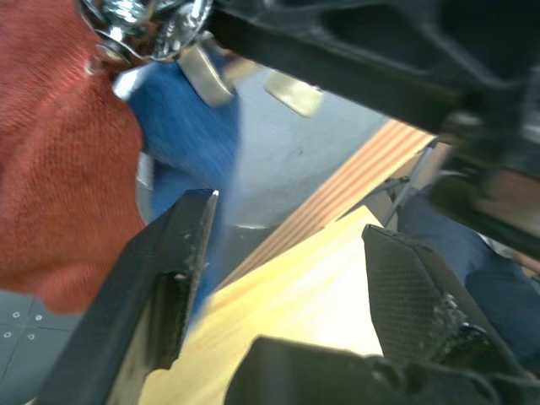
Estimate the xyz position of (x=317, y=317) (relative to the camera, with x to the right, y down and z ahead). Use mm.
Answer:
(52, 115, 335)

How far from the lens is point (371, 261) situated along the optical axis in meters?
0.104

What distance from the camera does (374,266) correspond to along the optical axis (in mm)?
102

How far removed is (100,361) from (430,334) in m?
0.063

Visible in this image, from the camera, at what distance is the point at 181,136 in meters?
0.099

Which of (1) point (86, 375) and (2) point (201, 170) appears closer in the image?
(1) point (86, 375)

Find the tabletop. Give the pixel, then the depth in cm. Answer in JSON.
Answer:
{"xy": [313, 278], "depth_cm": 37.5}

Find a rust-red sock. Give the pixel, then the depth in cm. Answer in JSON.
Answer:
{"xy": [60, 151], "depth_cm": 8.5}

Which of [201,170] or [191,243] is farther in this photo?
[201,170]

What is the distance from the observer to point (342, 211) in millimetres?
488

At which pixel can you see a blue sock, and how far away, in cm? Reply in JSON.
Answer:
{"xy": [197, 135], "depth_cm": 10.1}

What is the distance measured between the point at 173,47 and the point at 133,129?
1.30 inches

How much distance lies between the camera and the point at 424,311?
7.2cm

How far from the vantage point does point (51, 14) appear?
8.2cm

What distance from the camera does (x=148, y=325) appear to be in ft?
0.200

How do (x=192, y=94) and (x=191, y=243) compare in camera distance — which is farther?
(x=192, y=94)

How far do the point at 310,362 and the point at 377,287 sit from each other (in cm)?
5.2

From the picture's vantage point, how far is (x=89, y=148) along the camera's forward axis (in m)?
0.088

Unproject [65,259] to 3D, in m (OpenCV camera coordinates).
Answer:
(-0.066, 0.018, 0.110)

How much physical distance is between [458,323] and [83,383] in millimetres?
67
